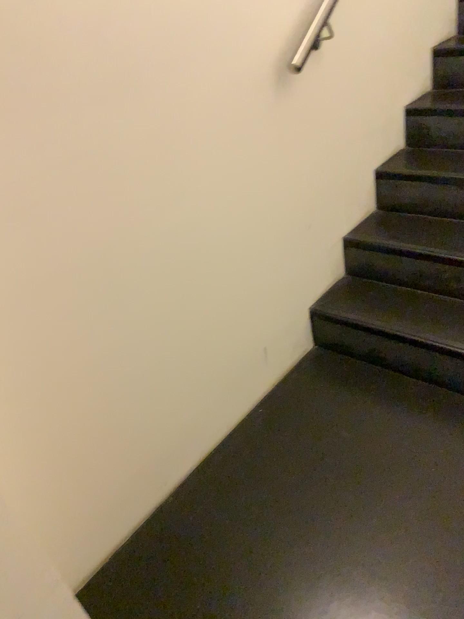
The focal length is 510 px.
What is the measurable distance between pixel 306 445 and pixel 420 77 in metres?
1.62

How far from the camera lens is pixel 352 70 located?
1.78m

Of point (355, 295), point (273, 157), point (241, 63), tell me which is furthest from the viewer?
point (355, 295)

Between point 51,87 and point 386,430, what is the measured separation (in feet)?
4.33

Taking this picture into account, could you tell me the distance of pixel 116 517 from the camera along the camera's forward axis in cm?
142

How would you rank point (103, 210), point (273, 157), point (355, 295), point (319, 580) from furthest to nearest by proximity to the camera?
1. point (355, 295)
2. point (273, 157)
3. point (319, 580)
4. point (103, 210)

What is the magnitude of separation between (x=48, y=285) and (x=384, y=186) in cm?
148

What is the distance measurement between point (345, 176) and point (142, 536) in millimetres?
1402

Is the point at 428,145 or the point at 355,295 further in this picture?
the point at 428,145

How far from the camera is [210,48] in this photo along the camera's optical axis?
1.27 metres

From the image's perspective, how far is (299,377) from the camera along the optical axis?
1.90 m

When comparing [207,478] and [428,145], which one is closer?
[207,478]

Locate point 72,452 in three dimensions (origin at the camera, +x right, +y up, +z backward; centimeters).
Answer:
(-38, -36, -125)

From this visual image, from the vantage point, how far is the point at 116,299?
1.24 meters

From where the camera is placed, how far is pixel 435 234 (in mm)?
1897

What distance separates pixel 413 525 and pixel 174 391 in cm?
73

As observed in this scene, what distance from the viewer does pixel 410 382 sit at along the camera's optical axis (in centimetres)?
176

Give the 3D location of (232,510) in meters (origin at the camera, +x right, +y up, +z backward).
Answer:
(0.00, -0.59, -1.48)

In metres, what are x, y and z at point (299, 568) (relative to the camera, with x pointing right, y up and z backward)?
(0.17, -0.67, -1.30)

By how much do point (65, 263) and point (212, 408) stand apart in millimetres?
734

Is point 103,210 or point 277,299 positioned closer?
point 103,210

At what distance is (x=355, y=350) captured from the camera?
1.88 metres

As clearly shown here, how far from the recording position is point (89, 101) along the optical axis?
1063 millimetres
